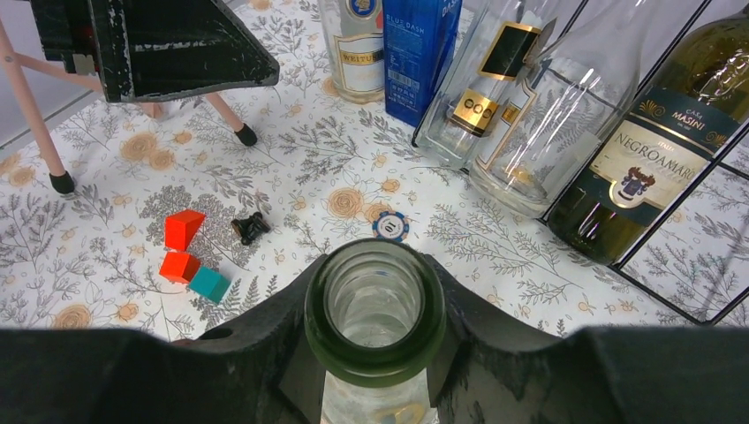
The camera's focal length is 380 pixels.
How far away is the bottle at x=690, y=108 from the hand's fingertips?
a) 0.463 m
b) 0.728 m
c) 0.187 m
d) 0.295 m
d
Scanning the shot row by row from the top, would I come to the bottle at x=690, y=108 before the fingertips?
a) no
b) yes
b
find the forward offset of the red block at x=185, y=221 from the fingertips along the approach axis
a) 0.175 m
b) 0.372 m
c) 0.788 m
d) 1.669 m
a
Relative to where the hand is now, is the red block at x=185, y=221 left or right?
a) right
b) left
b
